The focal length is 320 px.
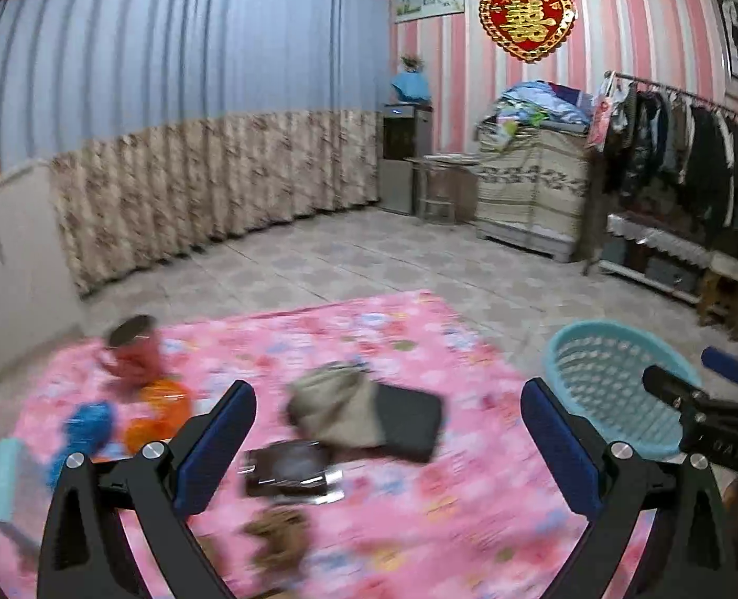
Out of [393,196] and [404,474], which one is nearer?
[404,474]

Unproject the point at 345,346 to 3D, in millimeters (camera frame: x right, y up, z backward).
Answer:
(-30, -60, -411)

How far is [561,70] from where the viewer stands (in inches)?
64.43

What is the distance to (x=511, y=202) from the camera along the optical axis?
1951 millimetres

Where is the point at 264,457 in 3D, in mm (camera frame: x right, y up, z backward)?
(-92, -138, -249)

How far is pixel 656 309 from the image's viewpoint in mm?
1303

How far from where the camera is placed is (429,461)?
0.849 ft

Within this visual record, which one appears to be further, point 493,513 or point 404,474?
point 404,474

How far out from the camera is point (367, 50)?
235.6 centimetres

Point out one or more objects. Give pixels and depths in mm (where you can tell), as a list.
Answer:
- pink floral cloth (439, 509): 212 mm
- dark shiny packet (290, 475): 233 mm
- black case (408, 420): 286 mm
- red cup (132, 350): 300 mm
- brown crumpled scrap (277, 530): 172 mm
- pale teal box (4, 478)

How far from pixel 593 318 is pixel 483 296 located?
0.572 meters

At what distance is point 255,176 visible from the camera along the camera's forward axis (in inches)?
89.25

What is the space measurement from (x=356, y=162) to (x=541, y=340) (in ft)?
7.585

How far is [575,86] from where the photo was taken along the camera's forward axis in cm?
162.1

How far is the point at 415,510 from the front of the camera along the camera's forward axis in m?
0.214

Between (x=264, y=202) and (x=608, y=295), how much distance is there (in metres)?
2.496

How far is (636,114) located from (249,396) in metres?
2.164

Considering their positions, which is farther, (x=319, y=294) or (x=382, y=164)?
(x=382, y=164)
